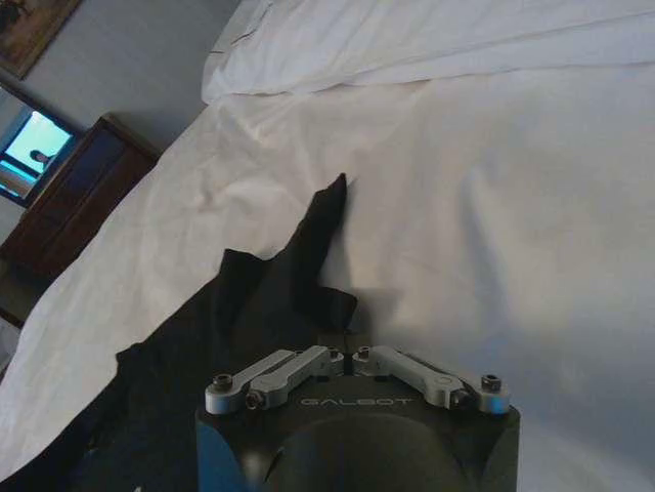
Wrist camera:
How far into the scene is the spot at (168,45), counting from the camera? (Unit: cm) ~292.7 cm.
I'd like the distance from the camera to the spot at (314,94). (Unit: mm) ~539 mm.
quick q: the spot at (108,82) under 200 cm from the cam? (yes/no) No.
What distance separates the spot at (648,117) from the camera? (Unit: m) ~0.181 m.
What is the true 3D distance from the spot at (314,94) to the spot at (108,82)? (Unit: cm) ~296.1 cm.
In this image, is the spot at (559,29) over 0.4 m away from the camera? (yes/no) No.
